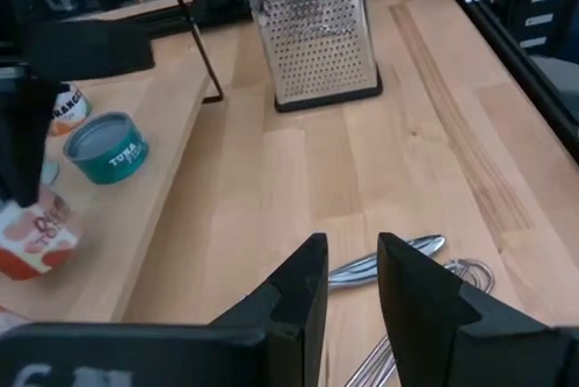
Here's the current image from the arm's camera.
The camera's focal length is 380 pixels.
**Question:** How far off is the metal grater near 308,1 from the fingertips in each gripper direction? (in inches)
**Answer:** Left 0.7 inches, then up 3.8 inches, then forward 11.8 inches

**Question:** Checking: how far is the tomato can near 19,239 from my camera right now? (in inches)
**Answer:** Approximately 9.6 inches

**Question:** In this wrist-cam shot, is the teal tuna can near 107,149 right of the fingers? Yes or no?
**Answer:** No

**Question:** what sideways move puts the gripper in line with the tomato can near 19,239? (in inches)
**Answer:** Left 8.1 inches

